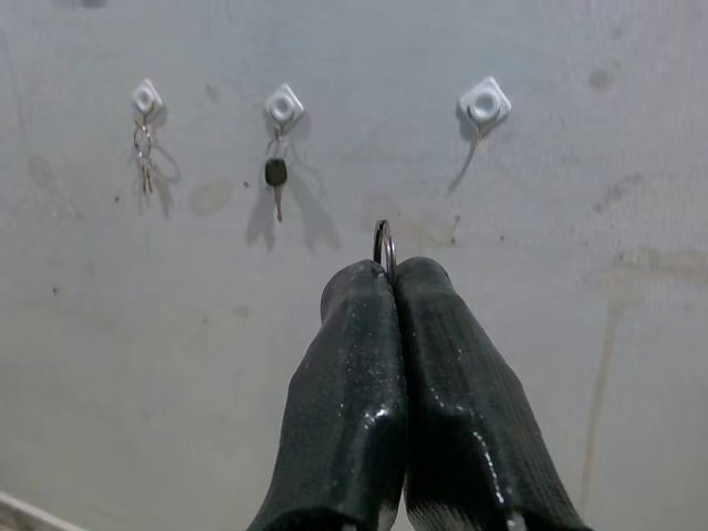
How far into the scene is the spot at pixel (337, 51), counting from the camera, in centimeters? 51.4
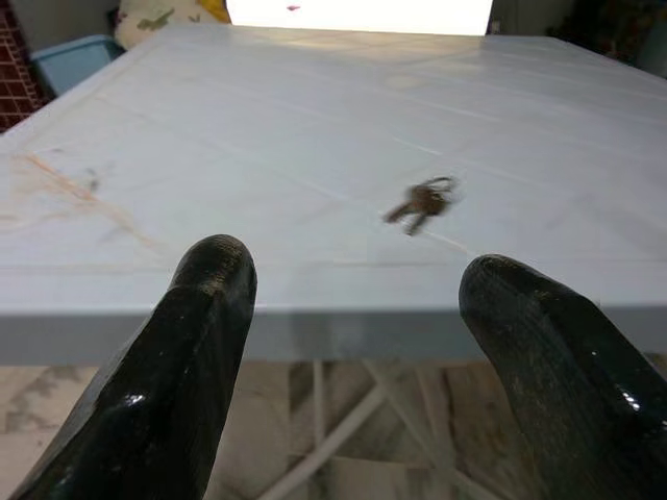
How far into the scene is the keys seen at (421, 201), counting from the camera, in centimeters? 30.0
